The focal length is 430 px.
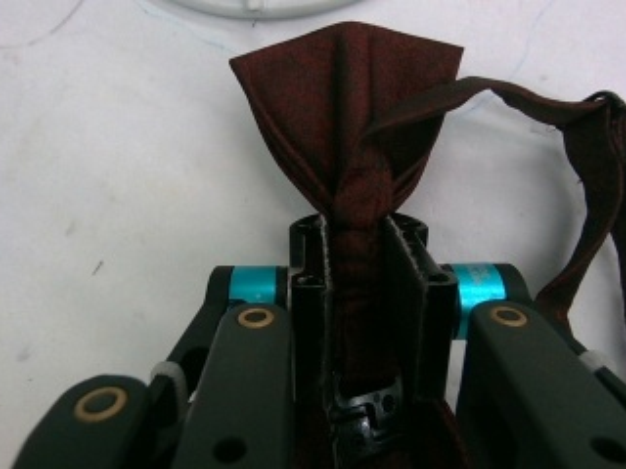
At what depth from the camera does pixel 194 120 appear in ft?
0.416

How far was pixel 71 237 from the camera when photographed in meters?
0.124

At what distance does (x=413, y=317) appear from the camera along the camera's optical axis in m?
0.078

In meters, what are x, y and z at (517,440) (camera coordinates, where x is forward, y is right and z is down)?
(0.055, 0.026, 0.027)

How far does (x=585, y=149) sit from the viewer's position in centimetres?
9.6

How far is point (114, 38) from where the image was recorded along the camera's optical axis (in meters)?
0.133

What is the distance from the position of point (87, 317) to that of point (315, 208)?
7.5 cm

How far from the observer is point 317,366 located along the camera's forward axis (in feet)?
0.257

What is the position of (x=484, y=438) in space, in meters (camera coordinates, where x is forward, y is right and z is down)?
(0.067, 0.027, 0.032)

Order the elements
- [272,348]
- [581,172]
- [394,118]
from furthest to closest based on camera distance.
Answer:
1. [581,172]
2. [394,118]
3. [272,348]

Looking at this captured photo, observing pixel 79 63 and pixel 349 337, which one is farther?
pixel 79 63

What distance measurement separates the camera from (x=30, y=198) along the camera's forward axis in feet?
0.417

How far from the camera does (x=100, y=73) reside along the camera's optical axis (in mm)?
131

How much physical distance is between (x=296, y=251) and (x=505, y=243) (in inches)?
2.37

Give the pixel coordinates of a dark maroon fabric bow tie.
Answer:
(357, 108)

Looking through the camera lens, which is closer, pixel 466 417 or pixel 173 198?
pixel 466 417

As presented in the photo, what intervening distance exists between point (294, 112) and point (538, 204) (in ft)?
0.232
